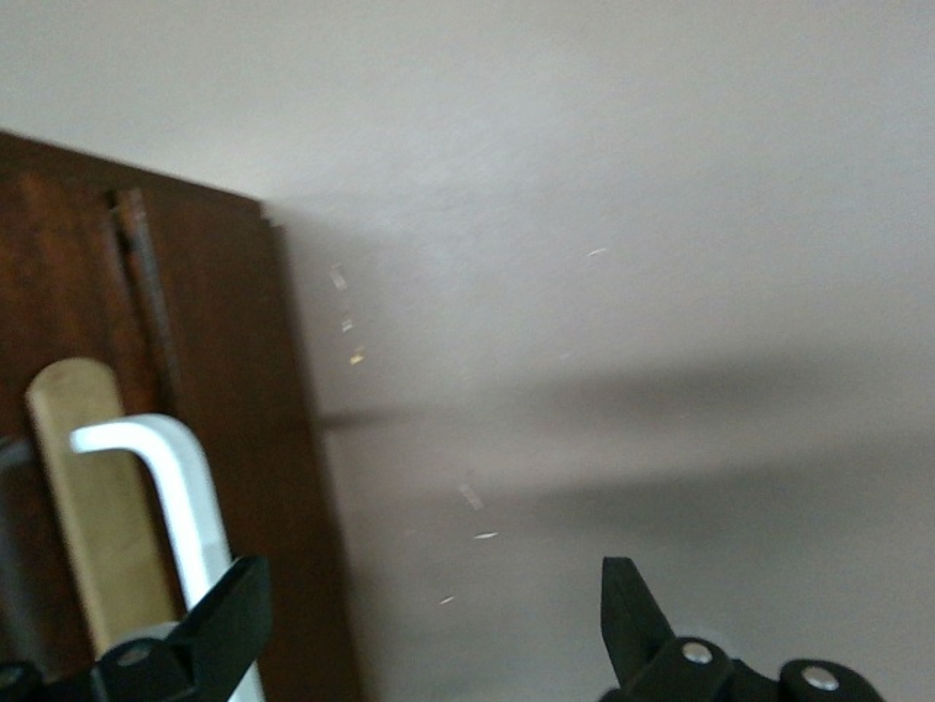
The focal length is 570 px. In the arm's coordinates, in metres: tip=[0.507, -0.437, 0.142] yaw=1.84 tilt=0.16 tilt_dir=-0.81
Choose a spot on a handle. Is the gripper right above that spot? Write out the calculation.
Handle: at (176, 483)
Going straight down, the gripper lands at: (492, 427)
Error right in the picture ≈ -0.081 m
Error up in the picture ≈ 0.023 m, after correcting for the viewing angle (in raw pixels, the point is below the landing spot)
Picture right, in the arm's axes = (cos(yaw), sin(yaw)) = (cos(1.84), sin(1.84)) = (-0.266, 0.964)
Picture up, in the arm's axes = (-sin(yaw), cos(yaw)) = (-0.964, -0.266)
Move = error right × picture right + error up × picture up = -0.081 × (-0.266, 0.964) + 0.023 × (-0.964, -0.266) = (-0.001, -0.084) m
New position = tip + move = (0.507, -0.437) + (-0.001, -0.084) = (0.506, -0.521) m
Length of the move = √((-0.001)² + (-0.084)²) = 0.084 m
Lined up (within 0.02 m)? 0.084 ≥ 0.02, so no
